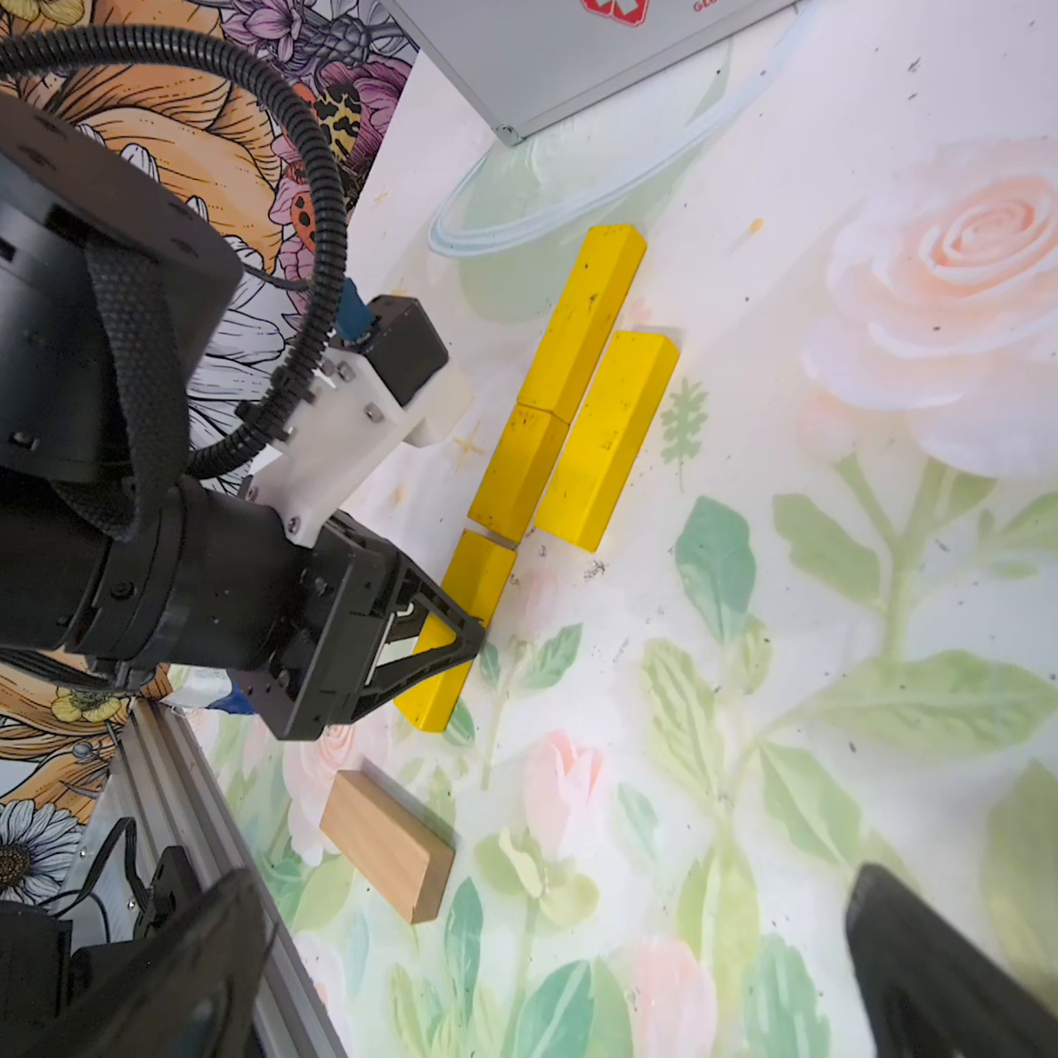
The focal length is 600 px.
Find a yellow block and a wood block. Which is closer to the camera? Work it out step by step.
Yellow block: pixel (636, 370), depth ≈ 25.7 cm
Wood block: pixel (381, 837), depth ≈ 28.4 cm
Compare the depths: 25.7 < 28.4
Closer to the camera: yellow block
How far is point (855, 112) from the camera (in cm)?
23.7
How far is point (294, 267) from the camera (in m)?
0.596
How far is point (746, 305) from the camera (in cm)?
24.6
